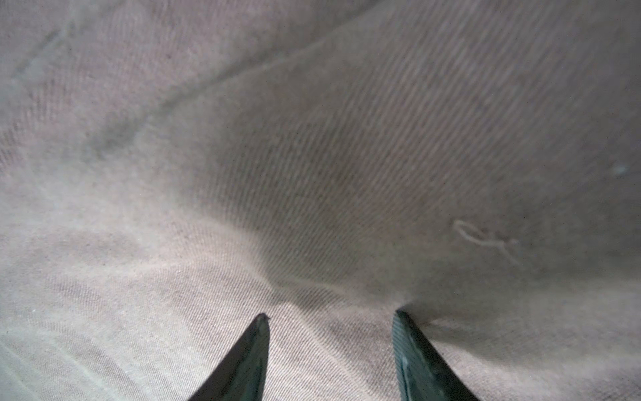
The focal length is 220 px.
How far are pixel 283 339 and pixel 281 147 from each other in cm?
8.5

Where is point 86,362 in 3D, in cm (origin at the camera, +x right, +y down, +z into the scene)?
(-16.6, 10.5, 15.4)

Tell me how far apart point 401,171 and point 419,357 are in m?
0.054

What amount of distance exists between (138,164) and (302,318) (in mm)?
92

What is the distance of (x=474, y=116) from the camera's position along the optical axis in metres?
0.064

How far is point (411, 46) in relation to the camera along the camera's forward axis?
0.062 metres

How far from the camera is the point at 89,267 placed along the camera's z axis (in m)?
0.120

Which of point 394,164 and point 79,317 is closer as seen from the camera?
point 394,164

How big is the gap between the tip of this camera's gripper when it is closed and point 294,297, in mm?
17

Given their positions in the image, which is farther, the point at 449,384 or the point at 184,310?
the point at 184,310

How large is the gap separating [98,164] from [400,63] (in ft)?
0.412

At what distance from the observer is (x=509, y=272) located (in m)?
0.075

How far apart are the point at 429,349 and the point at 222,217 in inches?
3.45

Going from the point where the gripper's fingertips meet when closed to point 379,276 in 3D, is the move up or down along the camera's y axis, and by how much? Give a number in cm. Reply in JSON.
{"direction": "up", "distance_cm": 2.2}

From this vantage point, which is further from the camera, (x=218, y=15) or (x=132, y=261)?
(x=132, y=261)

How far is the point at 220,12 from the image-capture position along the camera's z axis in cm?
6.9

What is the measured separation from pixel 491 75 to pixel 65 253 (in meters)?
0.203

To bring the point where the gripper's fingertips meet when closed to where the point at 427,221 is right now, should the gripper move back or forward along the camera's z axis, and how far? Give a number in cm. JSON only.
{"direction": "back", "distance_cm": 1.8}

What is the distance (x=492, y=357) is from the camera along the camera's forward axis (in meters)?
0.087

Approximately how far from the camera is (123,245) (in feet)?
0.359

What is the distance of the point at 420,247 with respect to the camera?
0.079 meters

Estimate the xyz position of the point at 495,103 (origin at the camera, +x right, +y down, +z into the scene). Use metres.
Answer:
(0.046, -0.024, 0.062)

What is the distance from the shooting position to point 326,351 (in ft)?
0.342

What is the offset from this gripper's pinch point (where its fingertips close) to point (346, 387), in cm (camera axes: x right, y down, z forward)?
(0.9, 3.6, 1.5)

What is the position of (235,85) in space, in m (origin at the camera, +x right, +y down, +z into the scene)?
(-0.031, -0.035, 0.075)

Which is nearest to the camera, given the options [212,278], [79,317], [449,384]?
[449,384]

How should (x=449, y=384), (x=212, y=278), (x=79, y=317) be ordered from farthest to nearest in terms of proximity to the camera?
(x=79, y=317) > (x=212, y=278) > (x=449, y=384)
